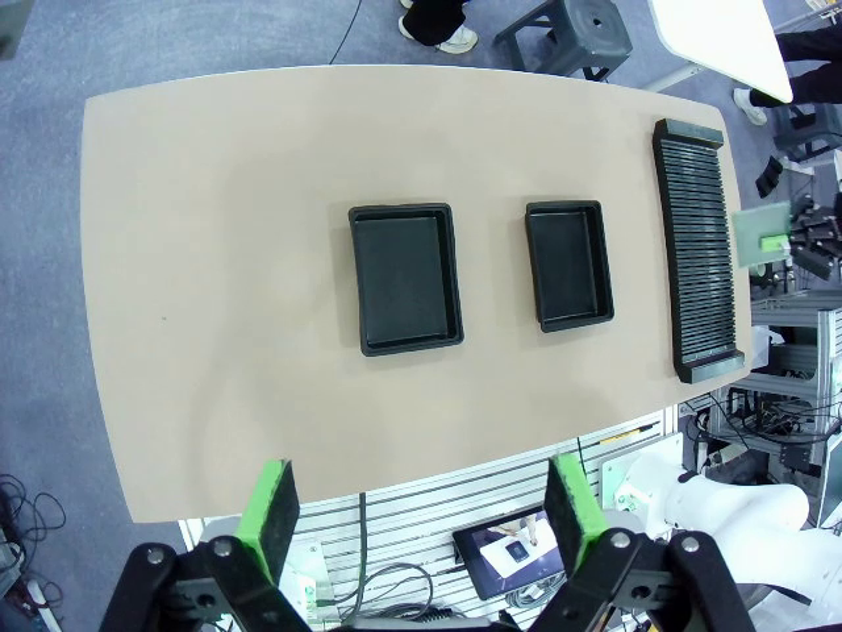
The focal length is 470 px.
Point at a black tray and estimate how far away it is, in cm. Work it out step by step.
Position in the image: (404, 250)
Edge pixels: (399, 206), (412, 349)
Span in pixels = sqrt((412 - 399)**2 + (349 - 206)**2) = 144 px
Actual span ~ 18.8 cm
Depth = focal length * actual span / span in pixels = 470 * 18.8 / 144 = 61.4 cm
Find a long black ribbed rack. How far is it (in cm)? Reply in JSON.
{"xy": [705, 352], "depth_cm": 78.8}
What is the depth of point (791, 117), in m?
2.233
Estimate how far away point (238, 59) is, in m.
1.325
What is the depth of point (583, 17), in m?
1.260
